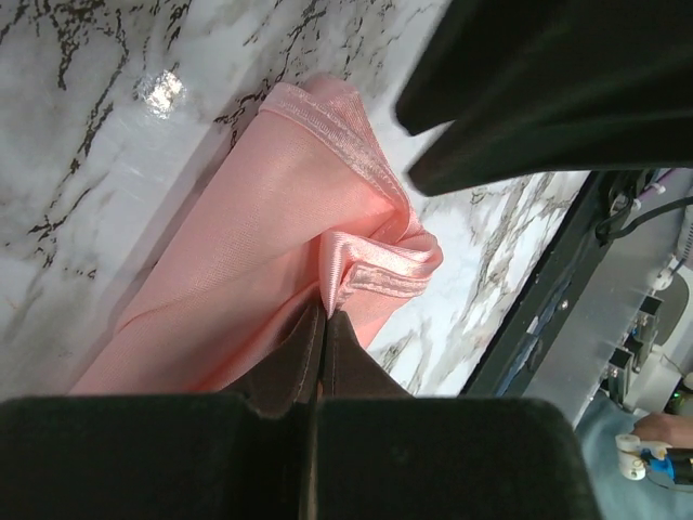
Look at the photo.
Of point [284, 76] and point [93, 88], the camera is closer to point [93, 88].
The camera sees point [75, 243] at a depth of 9.6cm.
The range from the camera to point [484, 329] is 28.8cm.
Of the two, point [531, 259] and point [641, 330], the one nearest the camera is point [531, 259].
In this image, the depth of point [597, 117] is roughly 7.0cm.
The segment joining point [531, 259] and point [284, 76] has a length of 24.0cm.
